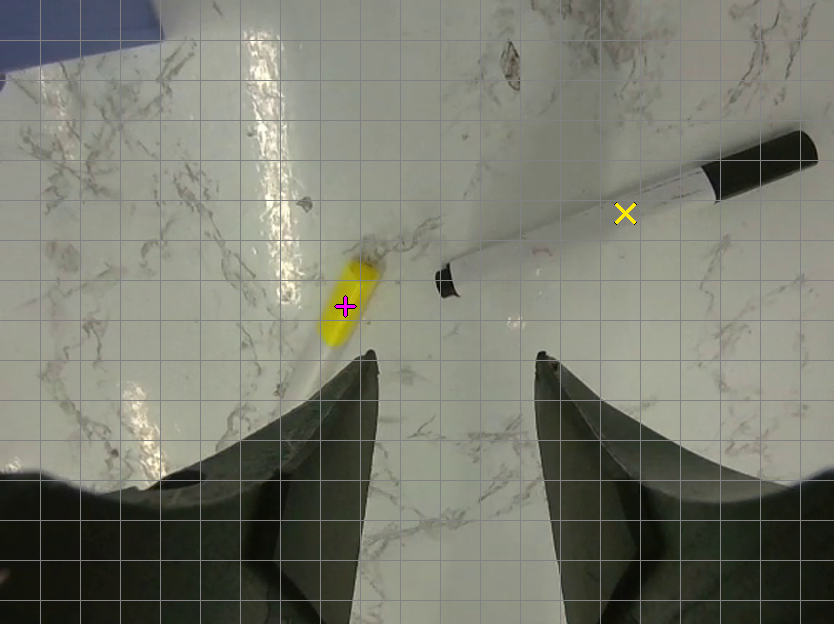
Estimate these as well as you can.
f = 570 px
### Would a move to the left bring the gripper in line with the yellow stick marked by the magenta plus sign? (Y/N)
Y

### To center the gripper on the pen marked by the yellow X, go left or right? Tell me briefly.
The pen marked by the yellow X? right.

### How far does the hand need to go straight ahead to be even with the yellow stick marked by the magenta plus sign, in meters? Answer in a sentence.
It's 0.044 m.

